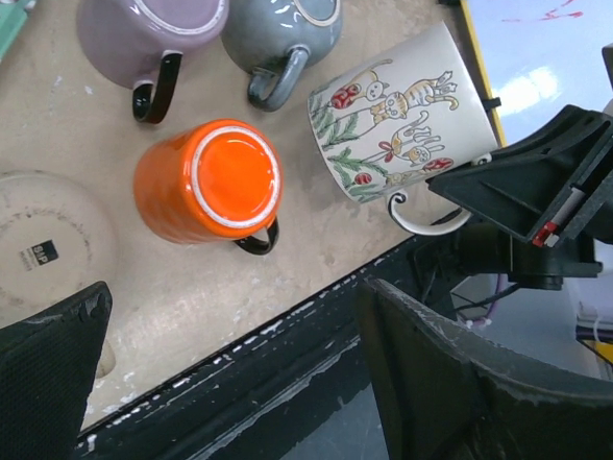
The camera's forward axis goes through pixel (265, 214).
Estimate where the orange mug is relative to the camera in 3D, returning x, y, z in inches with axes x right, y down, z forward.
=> (-1.5, -0.8, 11.5)
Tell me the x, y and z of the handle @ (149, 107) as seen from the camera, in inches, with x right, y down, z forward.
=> (-3.2, -3.0, 12.5)
